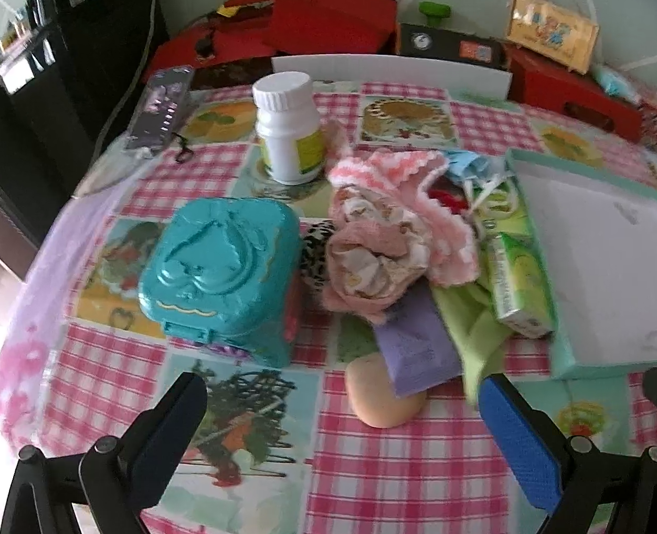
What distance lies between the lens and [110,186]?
341mm

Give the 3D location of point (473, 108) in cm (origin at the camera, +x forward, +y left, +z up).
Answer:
(38.1, -20.0, 22.6)

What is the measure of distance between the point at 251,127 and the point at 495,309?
34.9cm

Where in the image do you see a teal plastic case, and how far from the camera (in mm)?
(222, 270), 145 mm

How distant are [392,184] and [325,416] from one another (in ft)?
0.626

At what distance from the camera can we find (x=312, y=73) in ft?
1.579

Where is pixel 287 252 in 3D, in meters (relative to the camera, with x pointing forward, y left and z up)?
(0.159, 0.020, 0.007)

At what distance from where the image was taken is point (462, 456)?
6.26 inches

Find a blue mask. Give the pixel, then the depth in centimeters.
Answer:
(468, 167), 23.5 centimeters

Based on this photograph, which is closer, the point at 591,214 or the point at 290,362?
the point at 290,362

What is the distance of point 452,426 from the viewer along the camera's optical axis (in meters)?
0.172

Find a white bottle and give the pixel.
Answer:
[290,128]

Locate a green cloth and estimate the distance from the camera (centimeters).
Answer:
[474, 327], 17.1 centimeters

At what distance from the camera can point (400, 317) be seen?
19.5 centimetres

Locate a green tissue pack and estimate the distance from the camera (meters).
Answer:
(518, 280), 0.178 meters

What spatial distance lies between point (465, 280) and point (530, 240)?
86mm

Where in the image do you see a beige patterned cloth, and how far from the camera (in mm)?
(374, 259), 182 mm

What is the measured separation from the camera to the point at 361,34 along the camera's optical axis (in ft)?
1.379

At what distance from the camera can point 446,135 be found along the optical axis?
34.4cm

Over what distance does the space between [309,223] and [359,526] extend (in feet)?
0.754

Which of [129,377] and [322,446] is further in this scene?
[129,377]

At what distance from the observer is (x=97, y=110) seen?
1.600ft

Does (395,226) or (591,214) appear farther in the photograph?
(591,214)
